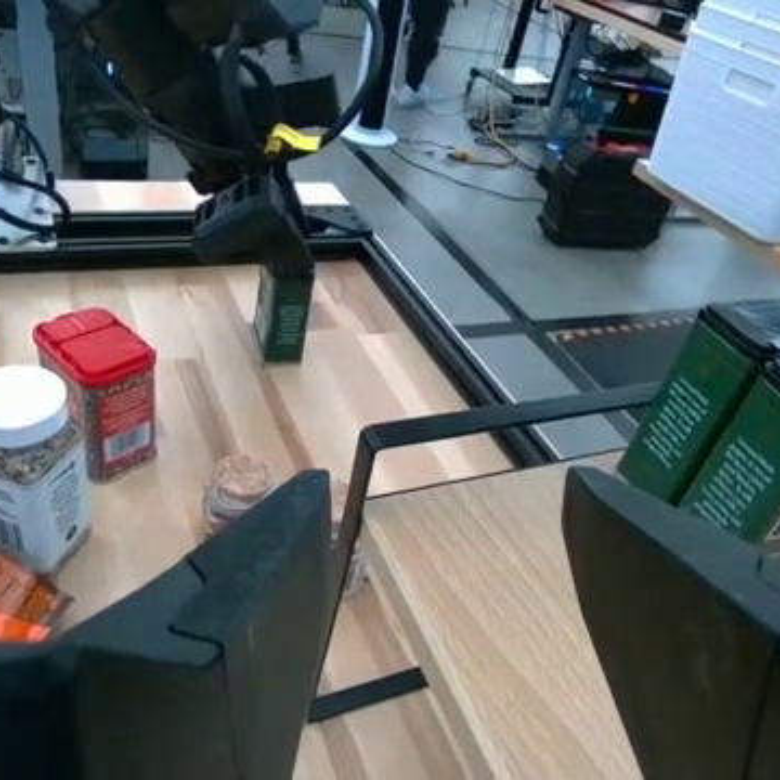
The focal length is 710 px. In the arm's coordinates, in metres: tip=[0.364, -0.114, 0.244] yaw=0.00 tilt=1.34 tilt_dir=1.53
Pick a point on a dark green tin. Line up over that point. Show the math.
Dark green tin: pixel (282, 308)
Spot straight below the gripper: below the image
Offset right in the image ≈ -0.055 m
Offset up in the image ≈ 0.388 m
Image right, in the arm's axes = (cos(yaw), sin(yaw)) = (cos(0.00), sin(0.00)) = (1.000, 0.000)
Image up, in the arm's axes = (-sin(yaw), cos(yaw)) = (0.000, 1.000)
Move = offset right × image right + offset up × image up = -0.055 × (1.000, 0.000) + 0.388 × (0.000, 1.000) = (-0.055, 0.388) m
New position = tip + move = (0.364, -0.114) + (-0.055, 0.388) = (0.309, 0.274) m
Distance to move = √((-0.055)² + 0.388²) = 0.392 m
Already lined up (within 0.02 m)? 0.392 ≥ 0.02, so no
